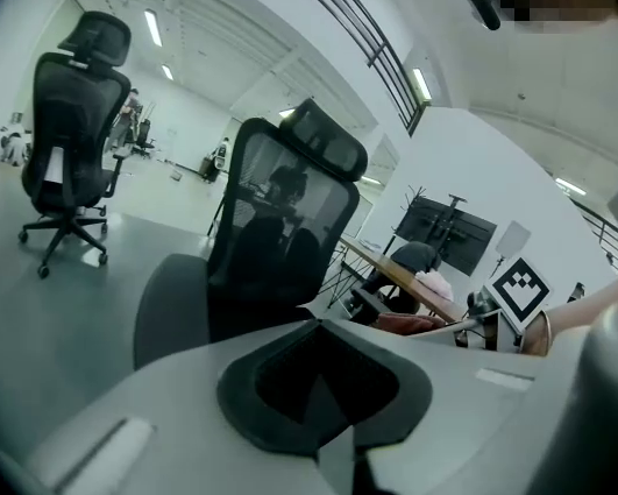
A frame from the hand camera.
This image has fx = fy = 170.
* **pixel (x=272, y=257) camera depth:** 55.1 centimeters.
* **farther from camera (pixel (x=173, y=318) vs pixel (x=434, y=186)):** Pixel (x=434, y=186).
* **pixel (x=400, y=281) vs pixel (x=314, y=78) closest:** Pixel (x=400, y=281).
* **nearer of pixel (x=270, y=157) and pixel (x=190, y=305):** Pixel (x=190, y=305).
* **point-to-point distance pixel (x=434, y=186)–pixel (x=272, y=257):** 285.3 centimeters.
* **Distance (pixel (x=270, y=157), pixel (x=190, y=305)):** 42.3 centimeters.
